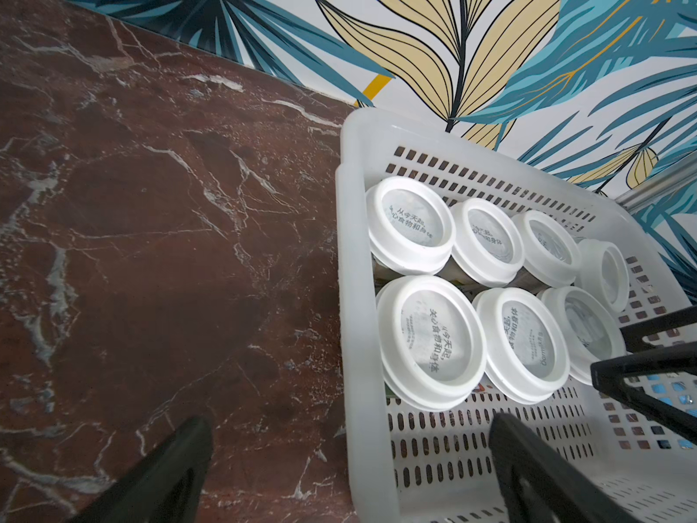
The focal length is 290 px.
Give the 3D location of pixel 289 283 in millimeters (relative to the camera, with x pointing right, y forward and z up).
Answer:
(-47, 236, -17)

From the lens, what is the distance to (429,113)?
444 millimetres

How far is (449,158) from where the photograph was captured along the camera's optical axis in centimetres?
23.3

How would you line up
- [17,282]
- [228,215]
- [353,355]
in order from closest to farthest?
[353,355] → [17,282] → [228,215]

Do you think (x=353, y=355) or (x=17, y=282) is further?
(x=17, y=282)

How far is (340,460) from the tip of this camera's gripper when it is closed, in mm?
123

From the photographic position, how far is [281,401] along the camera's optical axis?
0.20 metres

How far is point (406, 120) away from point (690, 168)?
0.76m

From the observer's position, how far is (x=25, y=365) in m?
0.15

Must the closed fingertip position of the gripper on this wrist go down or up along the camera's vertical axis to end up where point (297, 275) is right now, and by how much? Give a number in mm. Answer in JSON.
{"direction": "up", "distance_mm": 39}

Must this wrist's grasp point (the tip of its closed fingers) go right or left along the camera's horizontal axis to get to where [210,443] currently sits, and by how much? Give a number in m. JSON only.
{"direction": "left", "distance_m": 0.046}

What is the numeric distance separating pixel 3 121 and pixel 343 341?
0.912ft

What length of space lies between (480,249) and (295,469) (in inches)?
7.22

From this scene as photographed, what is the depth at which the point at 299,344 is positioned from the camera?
21.7cm

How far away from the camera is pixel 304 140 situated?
1.044 feet

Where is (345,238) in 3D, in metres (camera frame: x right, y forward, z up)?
(-0.001, 0.141, 0.010)

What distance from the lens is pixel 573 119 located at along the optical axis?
48.7 centimetres

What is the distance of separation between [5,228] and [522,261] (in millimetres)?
345

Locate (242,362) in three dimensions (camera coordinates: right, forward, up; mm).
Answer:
(-71, 196, -63)

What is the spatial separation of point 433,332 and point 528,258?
0.423 feet

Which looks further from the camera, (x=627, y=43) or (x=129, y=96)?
(x=627, y=43)

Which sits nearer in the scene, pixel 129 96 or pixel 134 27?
pixel 129 96

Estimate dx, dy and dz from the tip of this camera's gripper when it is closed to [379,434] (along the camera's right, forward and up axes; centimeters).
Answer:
(1.1, 1.2, -0.9)

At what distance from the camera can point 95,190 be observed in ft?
0.68

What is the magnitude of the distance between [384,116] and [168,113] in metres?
0.20

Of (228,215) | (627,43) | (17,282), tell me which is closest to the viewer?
(17,282)

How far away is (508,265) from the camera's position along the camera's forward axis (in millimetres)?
216
